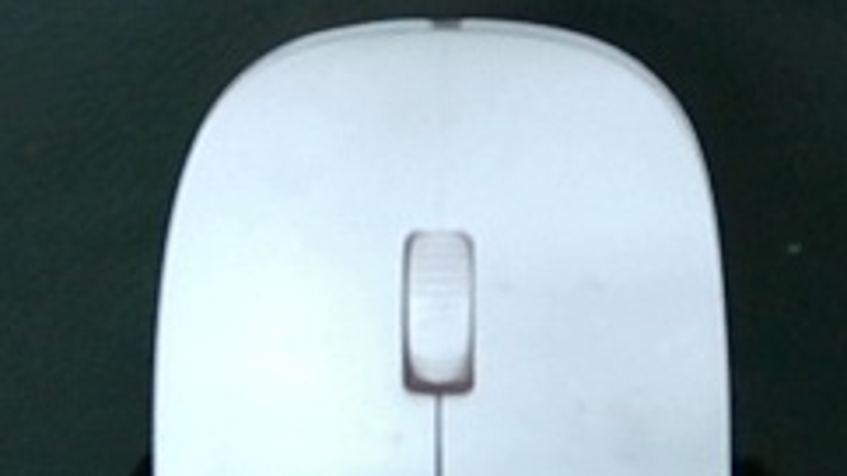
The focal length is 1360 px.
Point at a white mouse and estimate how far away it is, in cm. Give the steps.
Position in the image: (446, 358)
Edge pixels: (155, 453), (729, 453)
Apparent size = 729 − 155 = 574 px
Actual size ≈ 5.9 cm
Distance from the camera = focal length × actual size ÷ apparent size = 1360 × 5.9 ÷ 574 = 14.0 cm
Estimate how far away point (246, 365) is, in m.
0.138
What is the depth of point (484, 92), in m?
0.142
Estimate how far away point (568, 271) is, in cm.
14.0
